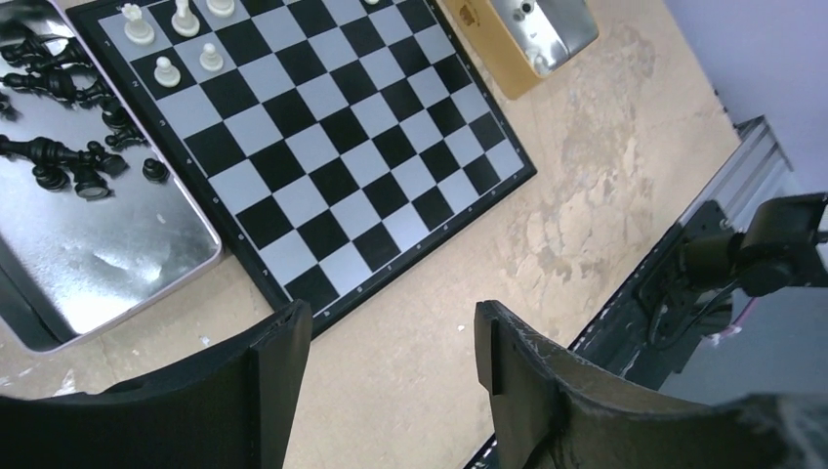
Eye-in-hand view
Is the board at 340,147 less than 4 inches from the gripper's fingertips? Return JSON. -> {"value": false}
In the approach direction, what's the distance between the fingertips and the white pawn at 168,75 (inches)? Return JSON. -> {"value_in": 8.0}
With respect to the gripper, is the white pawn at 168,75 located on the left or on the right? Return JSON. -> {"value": "left"}
